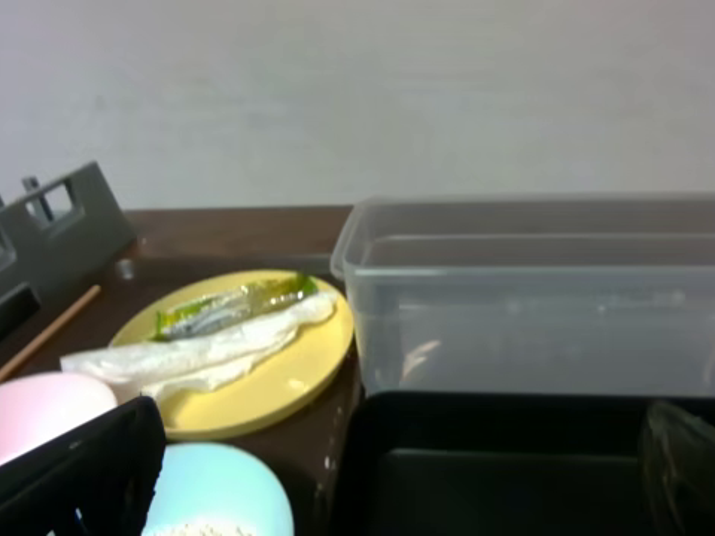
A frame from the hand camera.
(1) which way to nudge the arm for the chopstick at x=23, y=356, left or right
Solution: Left.
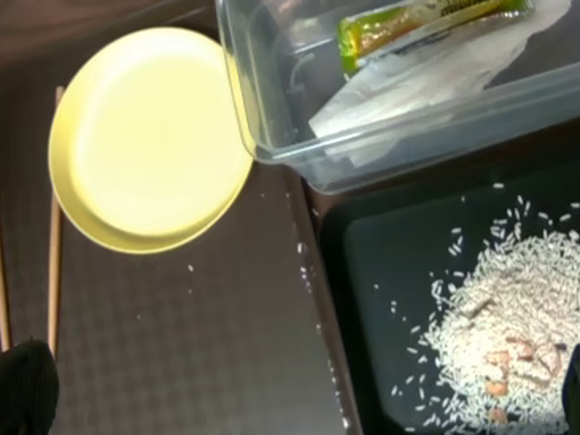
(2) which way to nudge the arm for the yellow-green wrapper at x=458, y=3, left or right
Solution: Right.
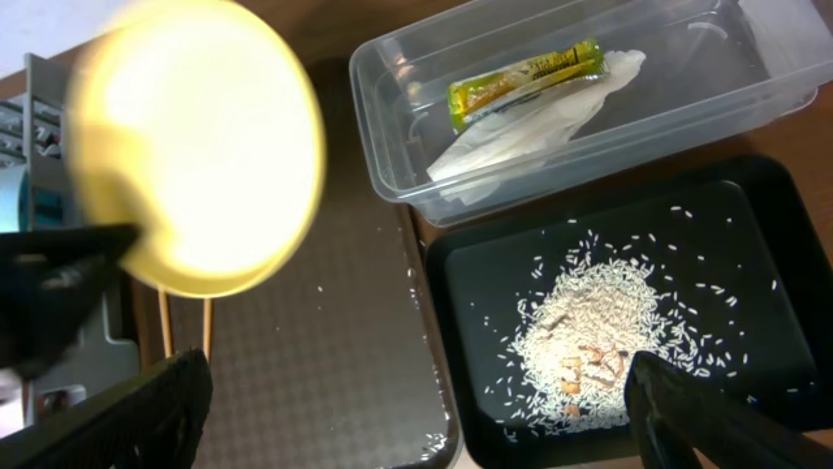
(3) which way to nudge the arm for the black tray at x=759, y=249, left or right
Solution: Right.
